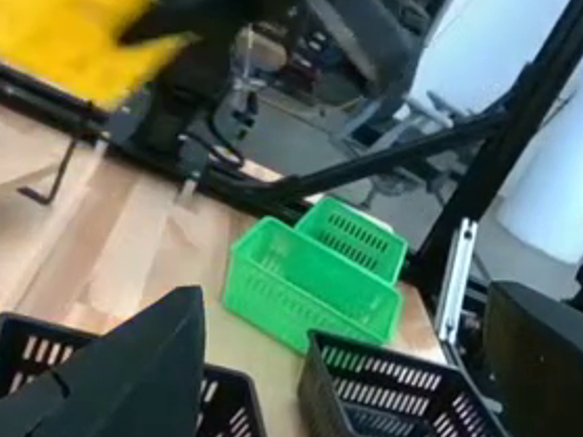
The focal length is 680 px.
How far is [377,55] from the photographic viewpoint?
270 mm

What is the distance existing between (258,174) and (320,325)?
352mm

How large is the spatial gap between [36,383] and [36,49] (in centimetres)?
24.2

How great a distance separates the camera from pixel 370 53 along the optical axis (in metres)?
0.270

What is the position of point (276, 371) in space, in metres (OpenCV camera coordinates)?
(-0.012, 0.122, 0.548)

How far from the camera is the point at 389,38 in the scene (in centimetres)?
27.1

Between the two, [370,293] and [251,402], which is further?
[370,293]

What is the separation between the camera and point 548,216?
3879mm

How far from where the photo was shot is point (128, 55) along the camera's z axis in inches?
12.37

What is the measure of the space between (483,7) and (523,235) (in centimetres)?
131.4

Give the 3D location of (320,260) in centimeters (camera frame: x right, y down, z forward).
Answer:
(2.8, 4.0, 66.4)

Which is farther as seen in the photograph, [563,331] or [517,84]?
[517,84]

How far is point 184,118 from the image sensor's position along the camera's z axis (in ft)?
2.519

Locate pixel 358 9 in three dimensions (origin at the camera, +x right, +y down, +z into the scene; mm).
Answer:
(27, -85, 273)

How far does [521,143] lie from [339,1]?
55.9cm

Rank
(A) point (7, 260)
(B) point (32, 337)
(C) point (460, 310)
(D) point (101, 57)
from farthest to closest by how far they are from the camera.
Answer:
(C) point (460, 310)
(A) point (7, 260)
(B) point (32, 337)
(D) point (101, 57)

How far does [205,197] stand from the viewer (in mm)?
780

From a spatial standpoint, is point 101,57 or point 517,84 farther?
point 517,84

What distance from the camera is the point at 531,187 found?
388.9 cm

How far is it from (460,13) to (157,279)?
137.00 inches

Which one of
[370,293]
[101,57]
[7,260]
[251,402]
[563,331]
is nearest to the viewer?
[563,331]

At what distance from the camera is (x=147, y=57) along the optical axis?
323 millimetres

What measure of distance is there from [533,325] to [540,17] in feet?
12.693
